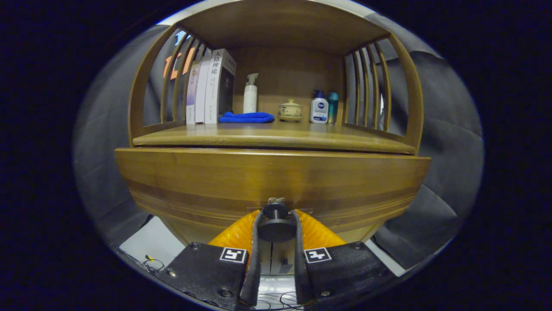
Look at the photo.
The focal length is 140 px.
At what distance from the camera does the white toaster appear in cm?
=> I don't see the white toaster anywhere in the frame.
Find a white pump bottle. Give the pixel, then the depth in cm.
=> [250, 93], 39.9 centimeters
